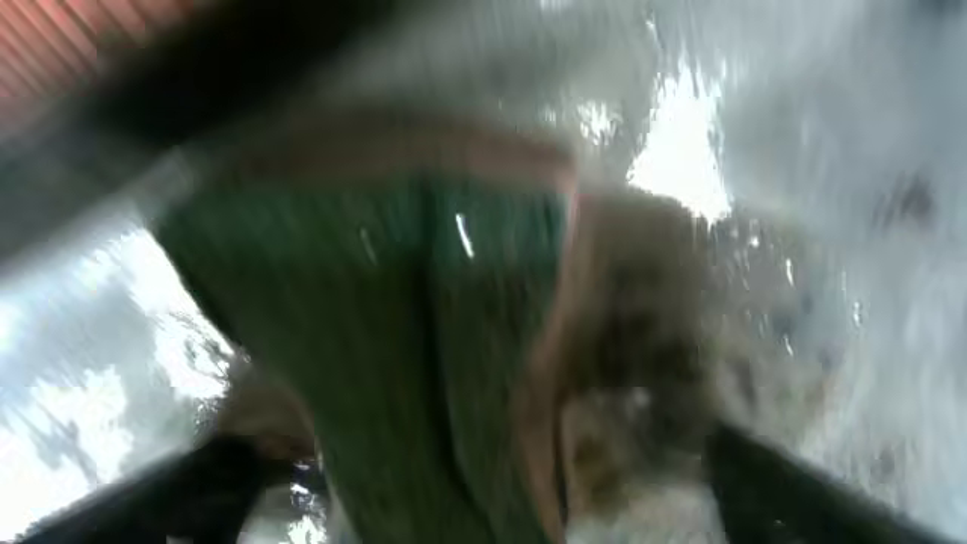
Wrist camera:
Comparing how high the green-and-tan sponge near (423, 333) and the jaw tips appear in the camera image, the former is higher.
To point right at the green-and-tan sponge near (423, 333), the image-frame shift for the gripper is up.
